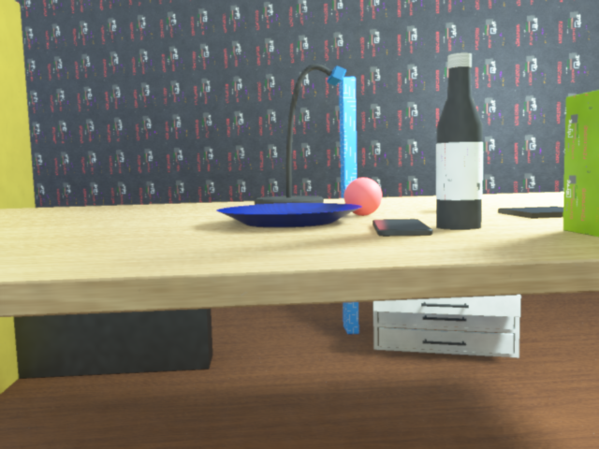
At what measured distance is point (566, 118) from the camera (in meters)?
0.677

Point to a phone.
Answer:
(401, 227)

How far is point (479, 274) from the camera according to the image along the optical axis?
48.0cm

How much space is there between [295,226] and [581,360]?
5.460 ft

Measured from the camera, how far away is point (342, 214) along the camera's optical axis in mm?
812

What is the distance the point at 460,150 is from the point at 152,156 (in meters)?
4.089

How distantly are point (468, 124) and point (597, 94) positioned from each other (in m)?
0.150

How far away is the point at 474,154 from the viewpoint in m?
0.716

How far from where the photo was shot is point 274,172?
4.277 m

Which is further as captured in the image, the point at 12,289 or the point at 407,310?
the point at 407,310

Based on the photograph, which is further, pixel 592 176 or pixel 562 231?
pixel 562 231

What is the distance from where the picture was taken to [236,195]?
437.5 centimetres

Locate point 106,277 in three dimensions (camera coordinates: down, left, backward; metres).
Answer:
(0.045, 0.163, -0.461)

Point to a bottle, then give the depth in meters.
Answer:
[459,152], 0.714 meters

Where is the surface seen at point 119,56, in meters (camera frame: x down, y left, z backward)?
(-1.378, 1.478, -4.494)

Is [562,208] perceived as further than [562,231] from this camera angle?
Yes

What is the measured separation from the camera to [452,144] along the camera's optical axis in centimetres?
71.6

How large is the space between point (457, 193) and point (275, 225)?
0.259 m

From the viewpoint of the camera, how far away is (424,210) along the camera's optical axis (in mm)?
1037
